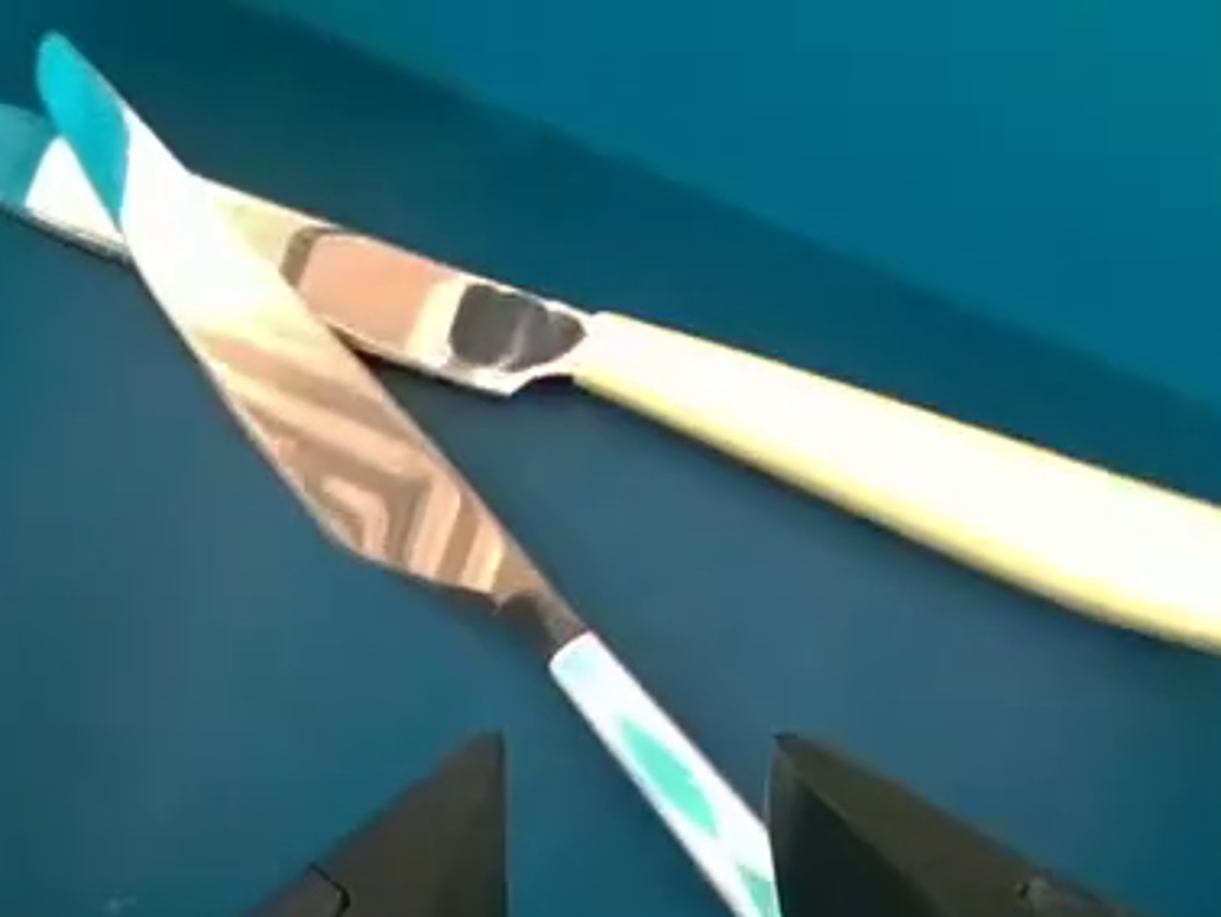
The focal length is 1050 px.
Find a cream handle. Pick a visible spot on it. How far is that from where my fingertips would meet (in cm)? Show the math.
Where the fingertips would meet: pixel (644, 776), depth ≈ 11.0 cm
Cream handle: pixel (1144, 555), depth ≈ 14.6 cm
Ahead = object depth - fingertip depth = 14.6 - 11.0 = 3.6 cm
Right of the fingertips ≈ 7.4 cm
Down from the fingertips ≈ -2.4 cm
Total distance = √(ahead² + right² + down²) = √(3.6² + 7.4² + (-2.4)²) = 8.6 cm
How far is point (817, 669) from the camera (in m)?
0.143
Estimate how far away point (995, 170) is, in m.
0.132
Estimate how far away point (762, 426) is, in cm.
14.3
